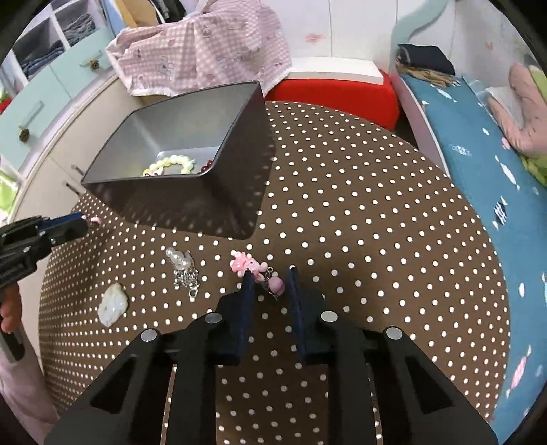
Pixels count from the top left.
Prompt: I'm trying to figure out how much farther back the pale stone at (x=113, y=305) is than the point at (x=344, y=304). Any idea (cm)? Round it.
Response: 2 centimetres

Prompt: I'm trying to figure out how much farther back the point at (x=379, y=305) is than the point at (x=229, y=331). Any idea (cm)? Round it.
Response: 4 centimetres

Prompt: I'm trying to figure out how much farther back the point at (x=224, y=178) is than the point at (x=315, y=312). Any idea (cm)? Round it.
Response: 2 centimetres

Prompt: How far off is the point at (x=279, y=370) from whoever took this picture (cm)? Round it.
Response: 11 centimetres

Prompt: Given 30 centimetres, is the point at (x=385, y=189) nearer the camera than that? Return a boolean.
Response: True

